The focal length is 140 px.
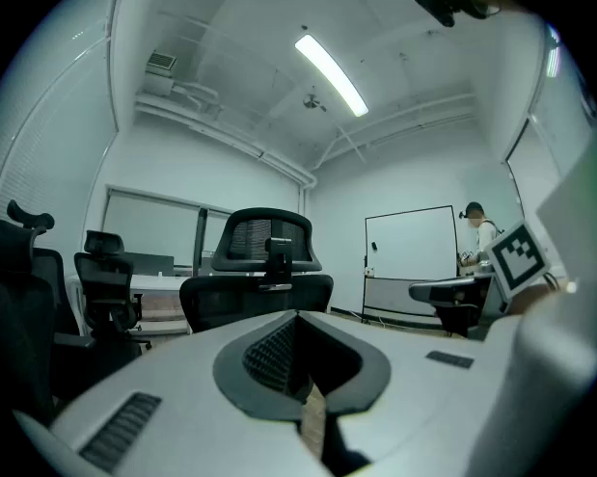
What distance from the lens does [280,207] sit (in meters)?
3.075

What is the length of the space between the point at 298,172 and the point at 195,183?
2050 mm

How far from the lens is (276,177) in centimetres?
304.5

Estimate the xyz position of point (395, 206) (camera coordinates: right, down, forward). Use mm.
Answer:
(1798, -590, 2383)

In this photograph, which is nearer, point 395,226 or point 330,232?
point 395,226

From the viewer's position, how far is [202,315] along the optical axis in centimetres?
34.7

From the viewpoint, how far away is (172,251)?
169.2 centimetres

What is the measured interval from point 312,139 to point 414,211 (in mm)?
2580

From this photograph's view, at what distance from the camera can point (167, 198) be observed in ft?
5.223

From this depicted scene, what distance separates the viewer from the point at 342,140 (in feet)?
9.616

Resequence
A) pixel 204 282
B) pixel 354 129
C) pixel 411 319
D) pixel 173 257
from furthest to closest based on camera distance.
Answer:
pixel 354 129 > pixel 411 319 > pixel 173 257 > pixel 204 282

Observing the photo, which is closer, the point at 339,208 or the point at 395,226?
the point at 395,226

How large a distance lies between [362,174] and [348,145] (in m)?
0.759

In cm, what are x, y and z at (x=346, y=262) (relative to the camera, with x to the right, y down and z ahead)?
(99.5, 49.7, 290.5)

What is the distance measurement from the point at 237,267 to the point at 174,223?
7.061 ft

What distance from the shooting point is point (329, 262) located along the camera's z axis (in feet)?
10.344

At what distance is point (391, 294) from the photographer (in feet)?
6.475

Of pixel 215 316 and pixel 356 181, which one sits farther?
pixel 356 181

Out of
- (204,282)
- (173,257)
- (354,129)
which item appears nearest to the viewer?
(204,282)

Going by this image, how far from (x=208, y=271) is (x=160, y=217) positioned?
1.058 meters

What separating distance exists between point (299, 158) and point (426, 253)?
3360mm

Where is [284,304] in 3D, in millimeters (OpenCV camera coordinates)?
(-44, 221, 455)

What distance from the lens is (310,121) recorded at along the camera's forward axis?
2485 mm
